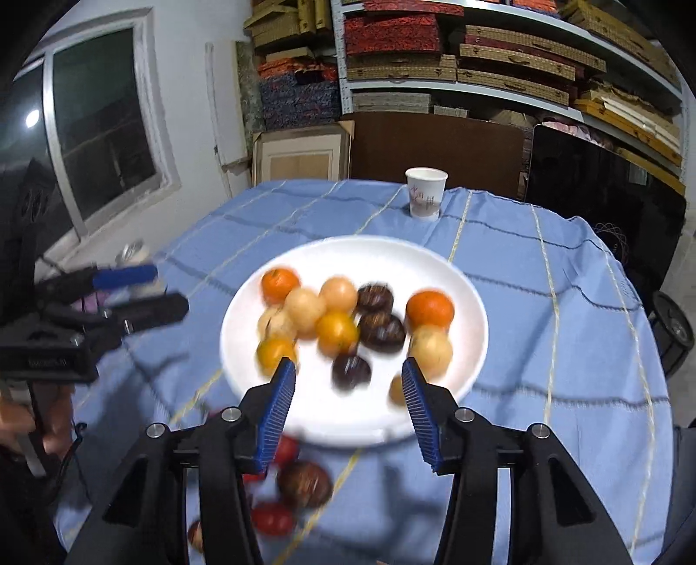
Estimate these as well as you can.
direct distance the surface at <295, 426>–the surface at <345, 211>: 42 cm
the surface at <295, 426> depth from viewpoint: 17 cm
range to the surface at <390, 495>: 15 cm
the surface at <268, 104> depth (from camera): 132 cm
the surface at <546, 212> distance from viewpoint: 47 cm
